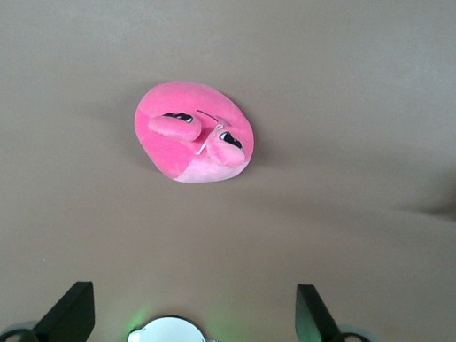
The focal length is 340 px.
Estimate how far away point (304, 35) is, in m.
0.55
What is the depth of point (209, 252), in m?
0.66
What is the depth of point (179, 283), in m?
0.68
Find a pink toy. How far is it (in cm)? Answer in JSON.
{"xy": [193, 132], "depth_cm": 41.3}
